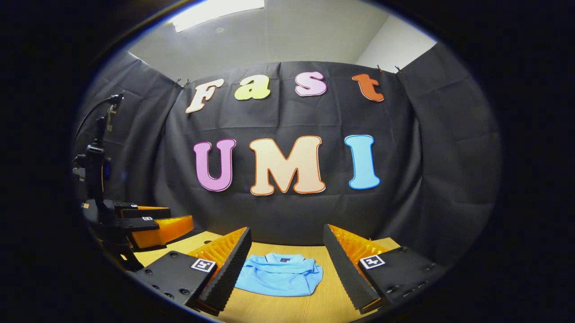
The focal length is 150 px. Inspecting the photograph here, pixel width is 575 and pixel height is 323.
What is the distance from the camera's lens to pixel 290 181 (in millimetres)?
663

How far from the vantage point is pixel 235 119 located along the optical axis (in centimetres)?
72.6

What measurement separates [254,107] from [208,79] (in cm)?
63.2

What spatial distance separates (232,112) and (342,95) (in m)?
0.666

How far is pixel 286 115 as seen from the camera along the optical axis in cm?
73.3

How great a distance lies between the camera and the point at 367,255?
74 millimetres

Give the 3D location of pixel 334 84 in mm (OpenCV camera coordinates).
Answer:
(305, -593, 758)

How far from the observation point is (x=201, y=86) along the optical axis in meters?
0.810

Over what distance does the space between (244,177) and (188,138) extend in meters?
0.478

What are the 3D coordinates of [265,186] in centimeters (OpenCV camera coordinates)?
(-10.5, 11.5, 66.6)

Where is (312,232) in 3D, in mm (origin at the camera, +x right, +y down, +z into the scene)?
(120, 374, 628)

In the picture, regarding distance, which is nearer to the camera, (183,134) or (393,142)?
(393,142)

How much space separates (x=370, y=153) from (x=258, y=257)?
30.49 inches

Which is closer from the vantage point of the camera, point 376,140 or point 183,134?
point 376,140

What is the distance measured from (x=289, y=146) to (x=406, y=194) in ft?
2.413

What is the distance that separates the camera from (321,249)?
0.568 metres

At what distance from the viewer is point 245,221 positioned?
67.0 centimetres

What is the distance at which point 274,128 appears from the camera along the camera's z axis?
0.714 meters

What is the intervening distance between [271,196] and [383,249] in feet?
2.016

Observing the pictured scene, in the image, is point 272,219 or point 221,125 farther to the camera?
point 221,125

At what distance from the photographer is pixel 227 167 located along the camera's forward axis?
0.671 m
